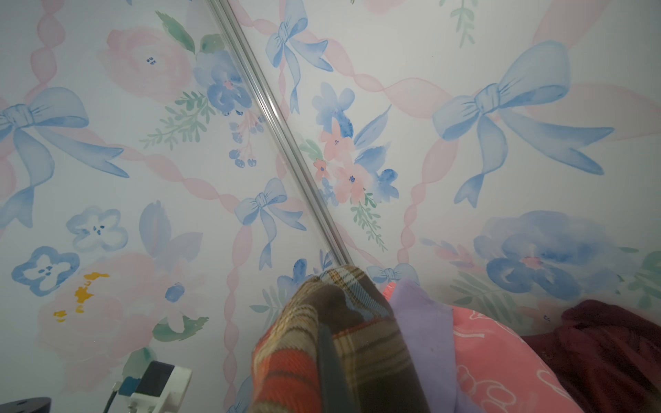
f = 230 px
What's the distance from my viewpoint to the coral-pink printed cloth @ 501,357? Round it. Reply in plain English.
0.26 m or so.
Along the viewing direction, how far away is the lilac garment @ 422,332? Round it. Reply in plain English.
0.30 m, roughly.
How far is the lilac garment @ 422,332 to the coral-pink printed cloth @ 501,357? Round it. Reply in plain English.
My estimate is 0.08 m.
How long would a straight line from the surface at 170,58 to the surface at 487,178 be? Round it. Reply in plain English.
Approximately 0.61 m.
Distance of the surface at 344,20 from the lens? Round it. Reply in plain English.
Approximately 0.39 m.
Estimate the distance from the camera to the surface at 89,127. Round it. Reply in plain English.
Around 0.38 m.
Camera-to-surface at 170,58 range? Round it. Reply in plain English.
It's about 0.47 m away.
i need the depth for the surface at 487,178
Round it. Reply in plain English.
Looks like 0.34 m.
